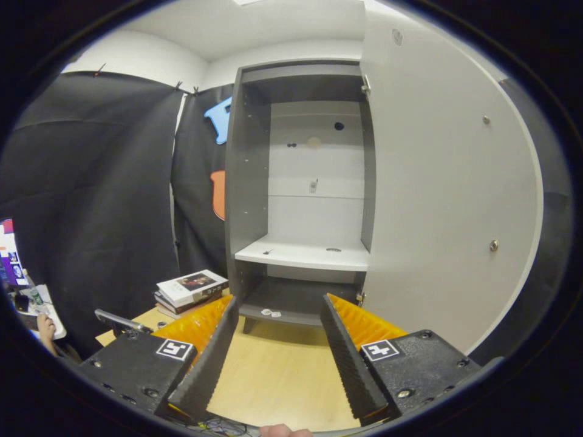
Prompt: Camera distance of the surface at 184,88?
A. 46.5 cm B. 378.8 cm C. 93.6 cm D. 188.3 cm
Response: C

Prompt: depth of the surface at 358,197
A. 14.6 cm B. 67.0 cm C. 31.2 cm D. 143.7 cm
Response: B

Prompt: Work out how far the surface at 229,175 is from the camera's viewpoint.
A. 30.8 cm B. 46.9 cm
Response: B

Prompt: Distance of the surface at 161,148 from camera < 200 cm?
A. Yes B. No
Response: A

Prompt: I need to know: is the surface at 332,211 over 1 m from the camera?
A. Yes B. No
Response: B

